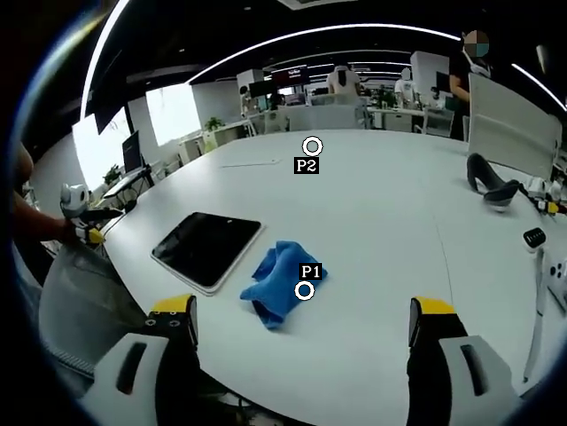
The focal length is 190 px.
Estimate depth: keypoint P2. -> 756mm
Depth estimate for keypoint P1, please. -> 214mm
